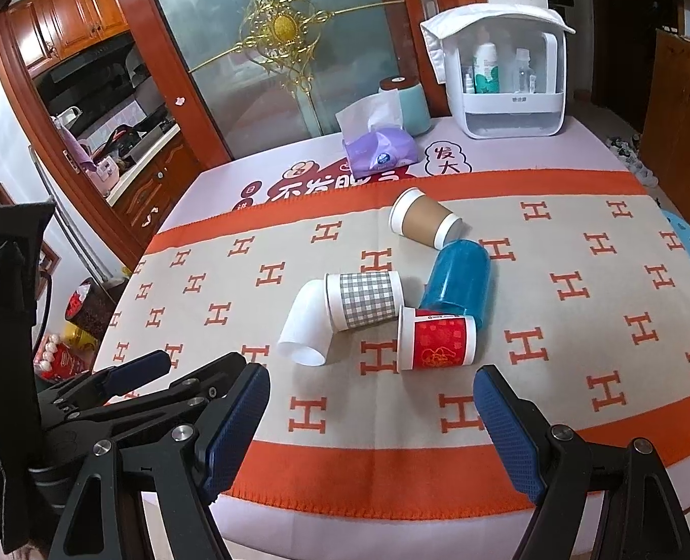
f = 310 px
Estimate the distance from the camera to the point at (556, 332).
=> 31 cm from the camera.
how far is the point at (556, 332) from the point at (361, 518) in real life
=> Somewhere around 31 cm.
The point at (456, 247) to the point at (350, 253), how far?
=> The distance is about 18 cm.
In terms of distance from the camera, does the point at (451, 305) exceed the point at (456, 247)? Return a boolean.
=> false
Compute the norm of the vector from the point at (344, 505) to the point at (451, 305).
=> roughly 25 cm
